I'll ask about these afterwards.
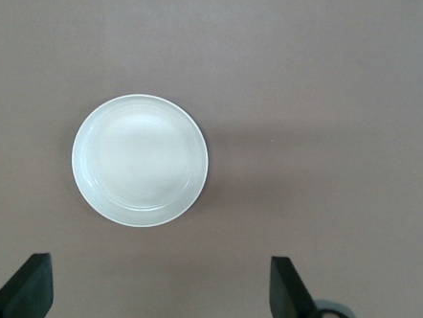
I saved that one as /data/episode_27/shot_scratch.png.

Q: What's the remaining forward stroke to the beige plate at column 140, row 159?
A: 0.395 metres
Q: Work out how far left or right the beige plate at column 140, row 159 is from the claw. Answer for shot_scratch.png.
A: left 0.059 metres
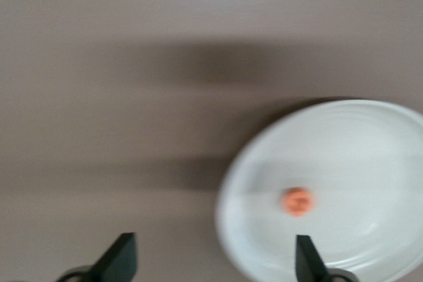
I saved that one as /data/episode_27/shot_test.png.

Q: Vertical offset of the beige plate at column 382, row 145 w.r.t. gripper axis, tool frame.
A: up 0.045 metres
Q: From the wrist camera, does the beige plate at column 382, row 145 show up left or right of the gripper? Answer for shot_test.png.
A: right
